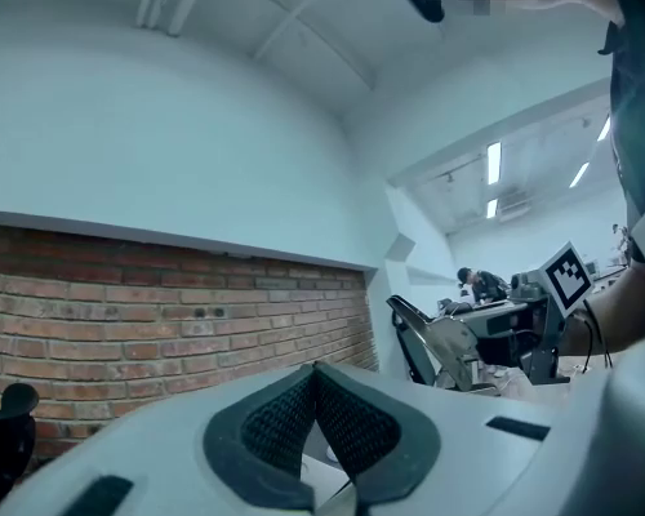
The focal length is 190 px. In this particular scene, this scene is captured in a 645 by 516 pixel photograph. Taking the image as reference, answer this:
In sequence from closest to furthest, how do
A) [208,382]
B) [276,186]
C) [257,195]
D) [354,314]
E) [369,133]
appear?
1. [208,382]
2. [257,195]
3. [276,186]
4. [354,314]
5. [369,133]

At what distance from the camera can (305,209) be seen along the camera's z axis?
0.99m

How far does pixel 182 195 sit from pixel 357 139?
1745 millimetres

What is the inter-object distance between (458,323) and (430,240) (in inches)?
147.81

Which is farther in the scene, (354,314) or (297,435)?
(354,314)

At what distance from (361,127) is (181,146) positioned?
1.73m

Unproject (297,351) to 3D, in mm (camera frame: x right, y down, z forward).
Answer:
(-112, 432, 836)

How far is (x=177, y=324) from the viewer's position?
52.0 cm

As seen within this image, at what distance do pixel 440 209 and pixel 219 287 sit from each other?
16.721ft

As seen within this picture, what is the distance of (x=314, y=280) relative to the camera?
1066 millimetres

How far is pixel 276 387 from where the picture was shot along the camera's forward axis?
0.08 meters

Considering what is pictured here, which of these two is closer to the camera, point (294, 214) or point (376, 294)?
point (294, 214)

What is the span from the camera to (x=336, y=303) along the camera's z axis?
1142 mm

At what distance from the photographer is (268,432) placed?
0.205 ft

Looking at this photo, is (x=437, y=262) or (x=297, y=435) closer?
(x=297, y=435)

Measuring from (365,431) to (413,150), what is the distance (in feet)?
5.91

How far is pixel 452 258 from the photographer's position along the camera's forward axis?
18.142ft

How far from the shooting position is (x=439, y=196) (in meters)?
3.82

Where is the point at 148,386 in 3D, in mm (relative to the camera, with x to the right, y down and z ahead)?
(-516, 385, 387)

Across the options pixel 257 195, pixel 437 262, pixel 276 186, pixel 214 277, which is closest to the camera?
pixel 214 277

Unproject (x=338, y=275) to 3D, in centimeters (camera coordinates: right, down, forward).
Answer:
(10.4, 11.1, 124.1)

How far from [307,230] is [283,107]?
976 mm

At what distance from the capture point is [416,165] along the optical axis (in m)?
1.44
